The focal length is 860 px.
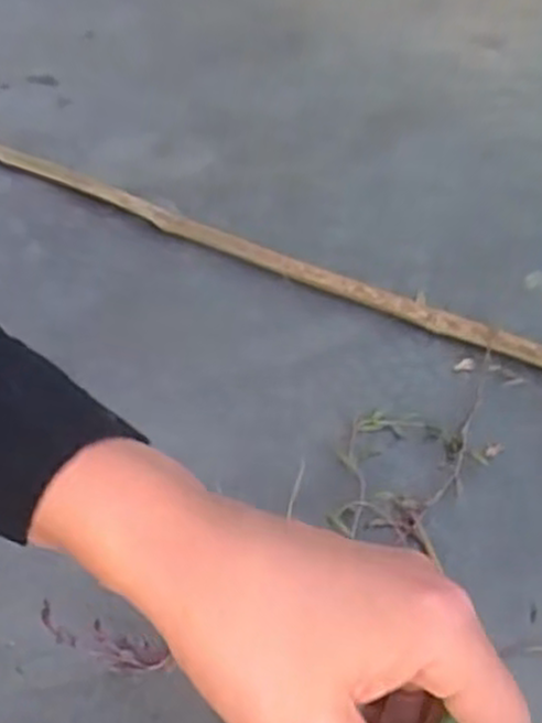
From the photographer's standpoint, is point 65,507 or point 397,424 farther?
point 397,424

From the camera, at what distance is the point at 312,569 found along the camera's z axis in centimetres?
22.5

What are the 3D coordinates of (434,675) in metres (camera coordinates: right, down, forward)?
(0.044, 0.084, 0.221)

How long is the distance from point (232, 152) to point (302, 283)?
13.2 cm

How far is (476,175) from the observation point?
0.557m

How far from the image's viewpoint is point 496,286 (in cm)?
50.0

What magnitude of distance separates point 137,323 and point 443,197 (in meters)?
0.205

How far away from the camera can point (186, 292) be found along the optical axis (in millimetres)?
505

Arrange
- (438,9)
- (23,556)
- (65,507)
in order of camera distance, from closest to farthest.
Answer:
(65,507)
(23,556)
(438,9)

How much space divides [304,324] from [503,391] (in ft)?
0.379

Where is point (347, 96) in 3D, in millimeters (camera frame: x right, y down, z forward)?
(53, -177, 623)

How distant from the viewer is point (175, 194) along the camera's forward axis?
561mm

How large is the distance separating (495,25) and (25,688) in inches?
22.08

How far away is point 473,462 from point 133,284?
0.222 metres

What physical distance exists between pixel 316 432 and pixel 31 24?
43.5 centimetres

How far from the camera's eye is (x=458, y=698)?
226mm

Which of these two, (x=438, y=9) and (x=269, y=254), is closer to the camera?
(x=269, y=254)

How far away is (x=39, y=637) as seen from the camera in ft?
1.212

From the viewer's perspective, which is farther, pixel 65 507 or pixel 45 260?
pixel 45 260

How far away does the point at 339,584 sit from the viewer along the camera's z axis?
22.3 centimetres

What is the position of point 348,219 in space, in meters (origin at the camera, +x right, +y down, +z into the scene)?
(0.048, -0.084, 0.548)

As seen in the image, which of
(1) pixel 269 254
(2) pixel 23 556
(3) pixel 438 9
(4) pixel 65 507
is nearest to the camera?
(4) pixel 65 507

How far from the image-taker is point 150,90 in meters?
0.622
